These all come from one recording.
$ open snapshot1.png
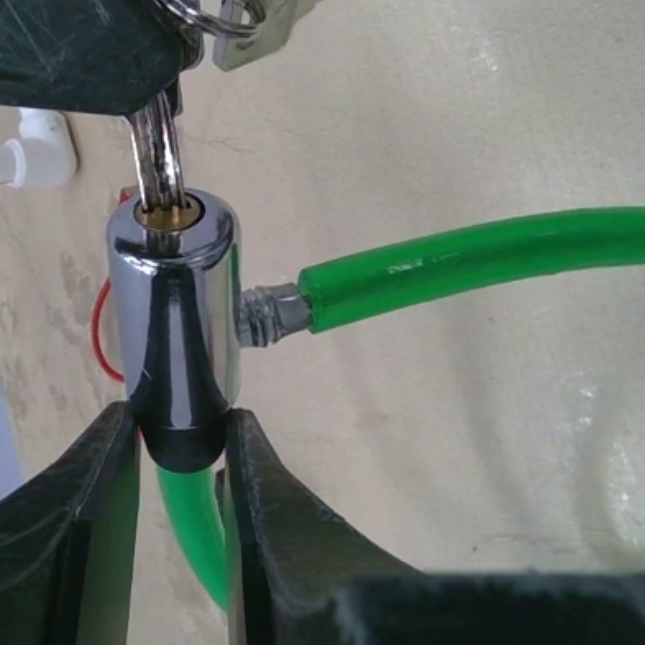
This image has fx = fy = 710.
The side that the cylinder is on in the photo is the left.
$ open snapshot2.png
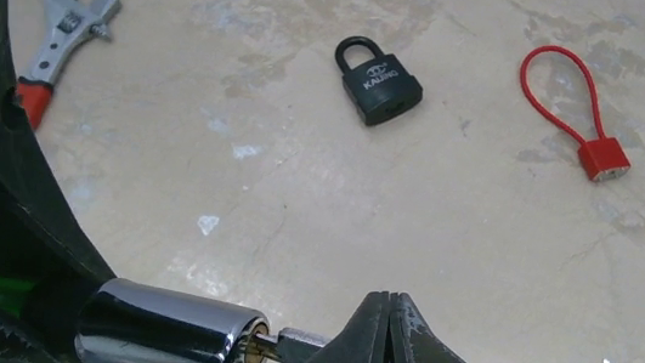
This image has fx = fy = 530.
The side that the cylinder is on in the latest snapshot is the left.
